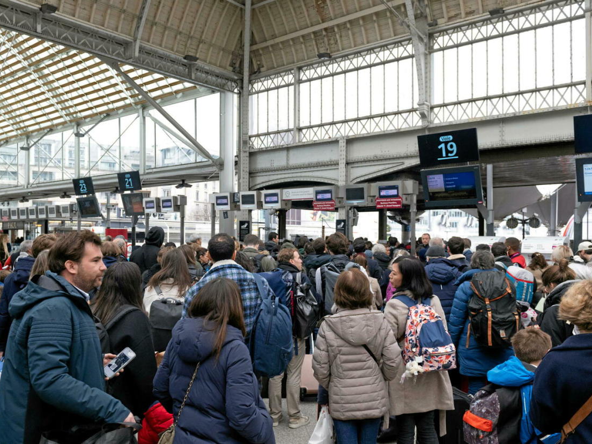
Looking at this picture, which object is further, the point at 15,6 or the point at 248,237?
the point at 15,6

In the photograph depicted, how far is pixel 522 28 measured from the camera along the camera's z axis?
17076 millimetres

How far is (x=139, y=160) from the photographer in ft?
98.2

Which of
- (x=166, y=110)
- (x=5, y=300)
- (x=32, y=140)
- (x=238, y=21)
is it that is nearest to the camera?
(x=5, y=300)

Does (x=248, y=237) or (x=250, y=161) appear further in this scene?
(x=250, y=161)

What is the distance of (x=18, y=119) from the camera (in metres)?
34.8

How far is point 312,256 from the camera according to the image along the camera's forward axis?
245 inches

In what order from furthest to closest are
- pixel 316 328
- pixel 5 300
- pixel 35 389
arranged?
pixel 316 328, pixel 5 300, pixel 35 389

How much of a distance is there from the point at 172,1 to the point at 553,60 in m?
14.6

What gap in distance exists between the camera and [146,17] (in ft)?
62.9

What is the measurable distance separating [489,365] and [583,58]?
15.1 m

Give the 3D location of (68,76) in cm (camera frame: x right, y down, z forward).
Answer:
(-1235, -792, 2795)

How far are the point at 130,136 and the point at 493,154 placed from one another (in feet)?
67.8

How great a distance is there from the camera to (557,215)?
35760mm

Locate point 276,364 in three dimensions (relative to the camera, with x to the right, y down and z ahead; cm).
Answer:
(-13, 96, 343)

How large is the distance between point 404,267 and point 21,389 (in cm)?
254

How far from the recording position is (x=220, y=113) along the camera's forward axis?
24855mm

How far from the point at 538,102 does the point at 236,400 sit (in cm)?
1729

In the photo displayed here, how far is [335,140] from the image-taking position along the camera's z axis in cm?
2117

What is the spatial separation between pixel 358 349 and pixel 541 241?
9202 mm

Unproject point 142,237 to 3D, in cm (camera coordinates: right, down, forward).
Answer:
(-913, 91, 3050)

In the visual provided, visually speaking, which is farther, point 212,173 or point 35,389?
point 212,173

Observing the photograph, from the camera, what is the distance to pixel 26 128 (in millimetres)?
35878
